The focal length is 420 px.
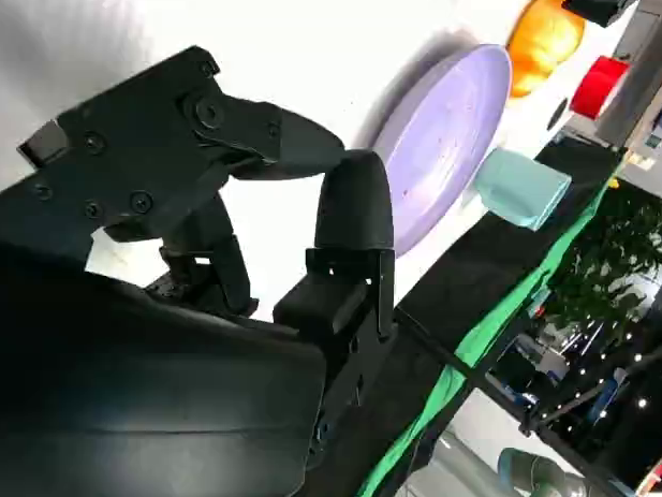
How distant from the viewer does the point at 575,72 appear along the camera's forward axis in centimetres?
63.1

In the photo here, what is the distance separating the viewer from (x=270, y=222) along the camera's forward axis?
0.263 meters

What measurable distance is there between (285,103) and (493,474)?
159.4 centimetres

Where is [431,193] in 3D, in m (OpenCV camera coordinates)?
(0.101, -0.055, 0.421)

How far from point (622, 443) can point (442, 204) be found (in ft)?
21.676

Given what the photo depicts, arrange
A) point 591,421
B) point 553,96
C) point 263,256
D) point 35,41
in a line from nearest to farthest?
1. point 35,41
2. point 263,256
3. point 553,96
4. point 591,421

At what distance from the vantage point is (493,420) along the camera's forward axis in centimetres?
151.4

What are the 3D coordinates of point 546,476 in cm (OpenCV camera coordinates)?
(67.1, 71.0, 128.1)

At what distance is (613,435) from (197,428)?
272.01 inches

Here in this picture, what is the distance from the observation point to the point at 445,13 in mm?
273

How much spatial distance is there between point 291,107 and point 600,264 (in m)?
4.446

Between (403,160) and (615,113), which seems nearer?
(403,160)

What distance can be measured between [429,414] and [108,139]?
3.277ft

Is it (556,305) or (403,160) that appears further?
(556,305)

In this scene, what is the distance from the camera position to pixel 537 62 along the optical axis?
37.1 centimetres

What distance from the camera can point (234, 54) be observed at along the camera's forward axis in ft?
0.573

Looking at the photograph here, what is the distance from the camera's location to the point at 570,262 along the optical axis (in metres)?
3.959

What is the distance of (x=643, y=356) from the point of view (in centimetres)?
541.0

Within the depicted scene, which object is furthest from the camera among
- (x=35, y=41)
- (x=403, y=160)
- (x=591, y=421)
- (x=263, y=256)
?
(x=591, y=421)

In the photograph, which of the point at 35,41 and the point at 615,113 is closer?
the point at 35,41

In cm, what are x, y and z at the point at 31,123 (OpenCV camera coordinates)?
(-9.5, -4.0, 13.4)

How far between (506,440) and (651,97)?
4.983 feet

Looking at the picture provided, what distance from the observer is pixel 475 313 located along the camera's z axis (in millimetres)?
939
